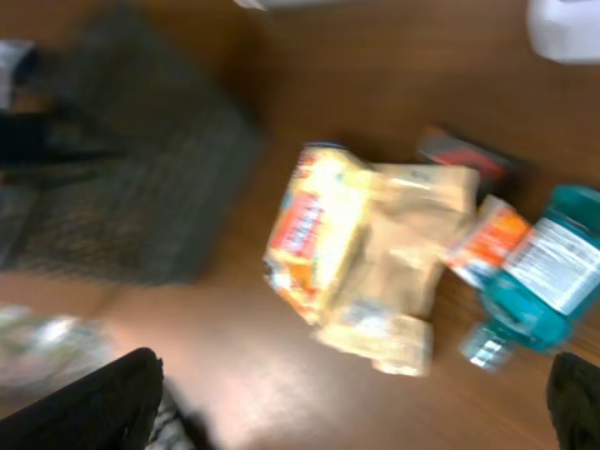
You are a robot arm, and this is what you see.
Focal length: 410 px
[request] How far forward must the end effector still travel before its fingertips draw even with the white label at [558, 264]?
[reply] 0.213 metres
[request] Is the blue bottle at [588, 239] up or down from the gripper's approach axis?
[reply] down
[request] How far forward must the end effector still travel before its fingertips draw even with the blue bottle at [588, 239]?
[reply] 0.216 metres
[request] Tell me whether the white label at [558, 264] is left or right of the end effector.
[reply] right
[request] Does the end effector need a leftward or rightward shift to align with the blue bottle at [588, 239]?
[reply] right
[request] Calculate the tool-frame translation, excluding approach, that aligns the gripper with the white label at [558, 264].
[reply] 0.165 metres right and 0.095 metres down
